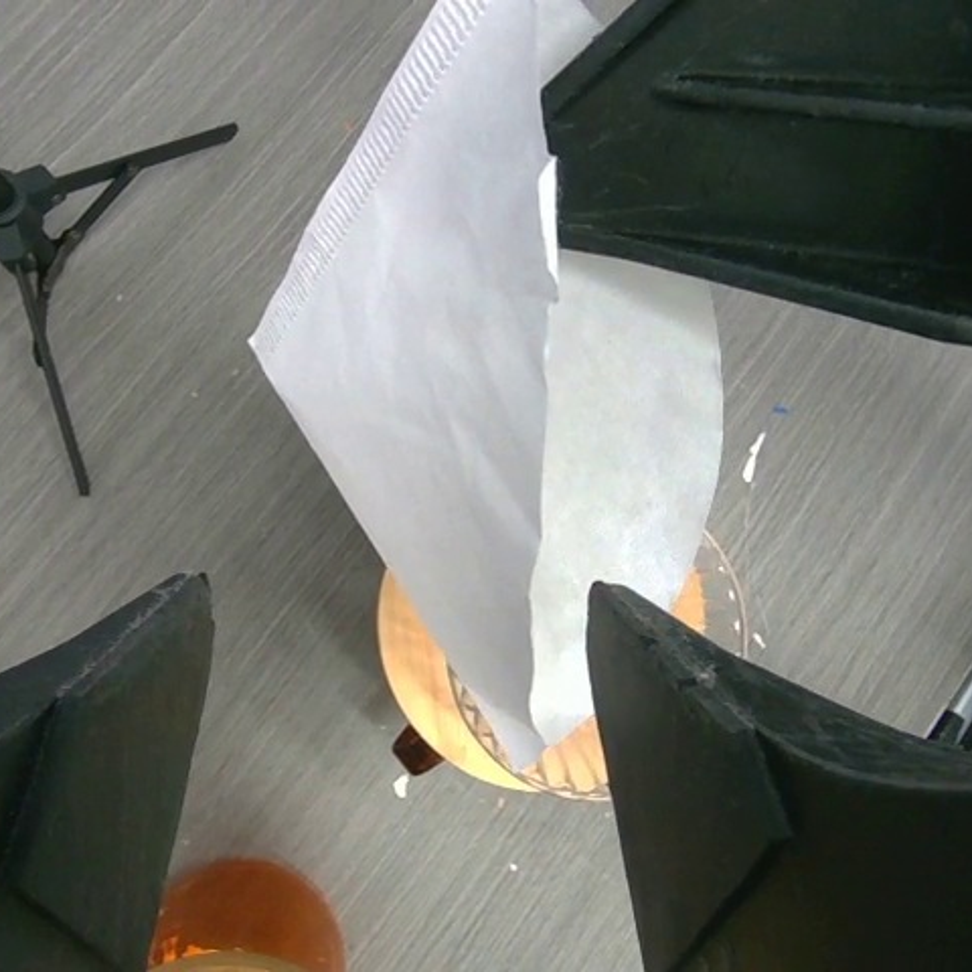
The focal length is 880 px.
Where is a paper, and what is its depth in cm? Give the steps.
Location: (401, 345)
Edge pixels: (375, 111), (677, 591)
Size in the image = sqrt((677 - 375)^2 + (591 - 111)^2) = 567 px
True size ≈ 10.0 cm
Depth = focal length * true size / size in the image = 880 * 10.0 / 567 = 15.5 cm
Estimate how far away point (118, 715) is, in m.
0.102
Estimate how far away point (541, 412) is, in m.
0.118
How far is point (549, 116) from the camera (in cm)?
12.9
